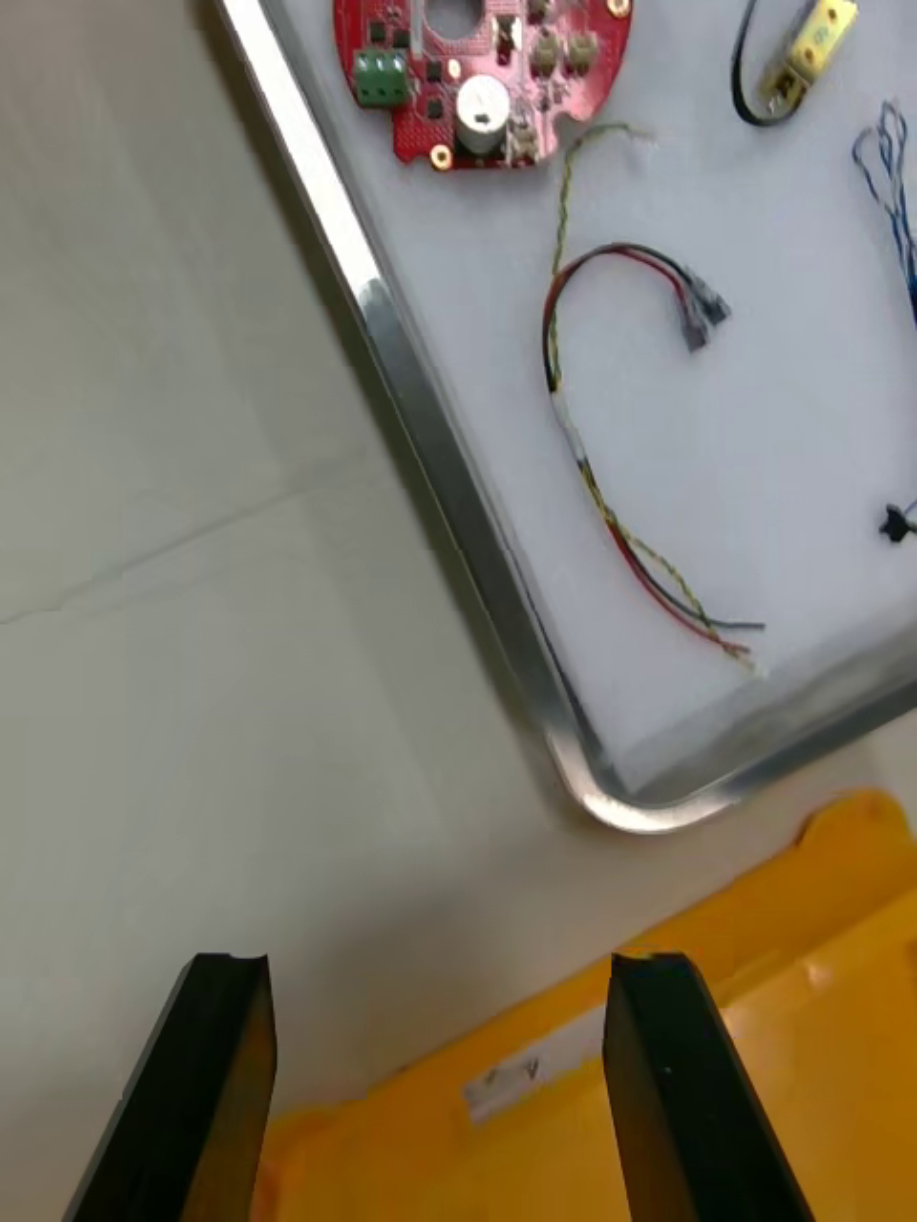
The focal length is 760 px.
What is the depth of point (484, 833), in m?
0.28
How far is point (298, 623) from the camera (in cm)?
25.9
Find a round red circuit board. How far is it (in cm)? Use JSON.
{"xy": [488, 77], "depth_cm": 22.5}
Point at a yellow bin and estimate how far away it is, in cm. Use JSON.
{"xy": [805, 955], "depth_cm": 25.3}
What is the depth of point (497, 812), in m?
0.28
